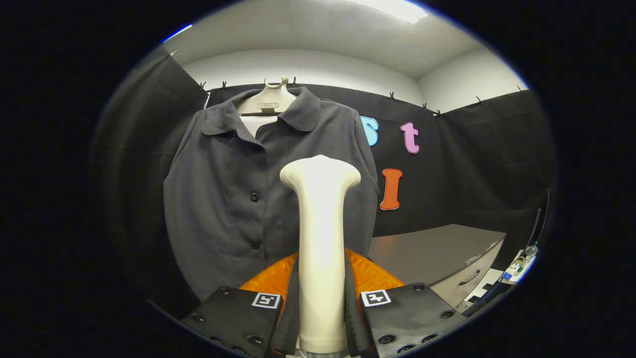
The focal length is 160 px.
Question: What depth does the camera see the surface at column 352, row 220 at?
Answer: Roughly 28.4 cm.

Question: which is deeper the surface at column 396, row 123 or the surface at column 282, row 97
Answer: The surface at column 396, row 123.

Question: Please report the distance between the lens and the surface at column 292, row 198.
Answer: Roughly 27.9 cm.

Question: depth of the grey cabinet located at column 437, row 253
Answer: Roughly 32.9 cm.

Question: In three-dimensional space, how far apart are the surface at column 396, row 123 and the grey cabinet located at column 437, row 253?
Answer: Roughly 113.0 cm.

